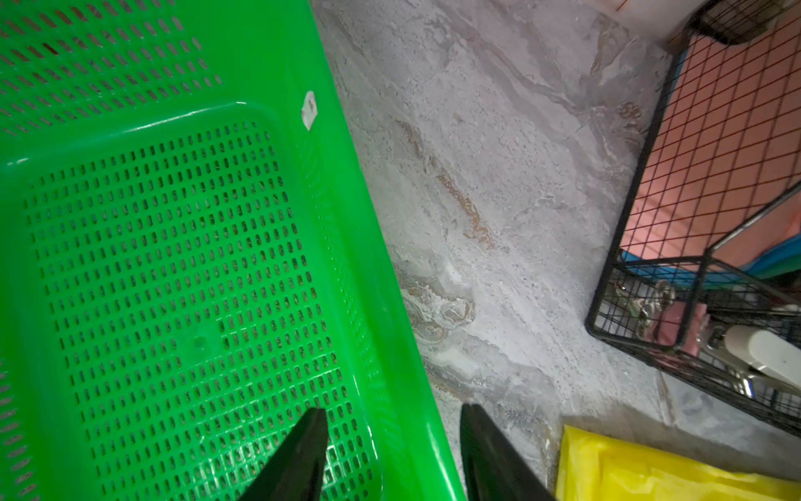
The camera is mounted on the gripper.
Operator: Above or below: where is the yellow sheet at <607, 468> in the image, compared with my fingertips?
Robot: Below
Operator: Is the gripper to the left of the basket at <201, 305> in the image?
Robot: Nope
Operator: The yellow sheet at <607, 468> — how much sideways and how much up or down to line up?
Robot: Right: 16 cm, down: 13 cm
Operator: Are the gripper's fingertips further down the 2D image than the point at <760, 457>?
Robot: Nope
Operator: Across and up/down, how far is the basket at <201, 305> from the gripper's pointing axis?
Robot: Left: 13 cm, down: 3 cm
